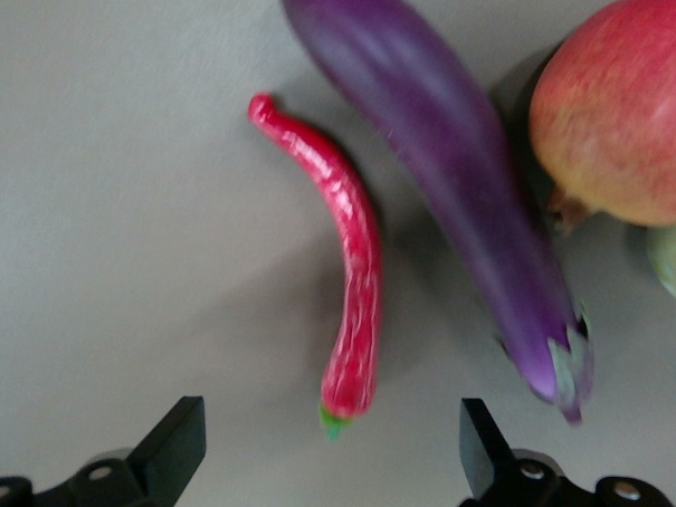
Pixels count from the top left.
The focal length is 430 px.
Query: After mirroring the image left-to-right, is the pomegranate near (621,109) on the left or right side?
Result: Left
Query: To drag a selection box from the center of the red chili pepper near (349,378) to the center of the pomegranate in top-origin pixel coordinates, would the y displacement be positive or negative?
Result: Negative
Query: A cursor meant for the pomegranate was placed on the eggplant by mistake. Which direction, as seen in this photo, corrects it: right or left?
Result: Right
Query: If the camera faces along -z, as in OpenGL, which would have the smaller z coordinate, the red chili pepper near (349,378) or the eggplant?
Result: The red chili pepper
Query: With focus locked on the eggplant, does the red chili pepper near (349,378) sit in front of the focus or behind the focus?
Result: Behind the focus
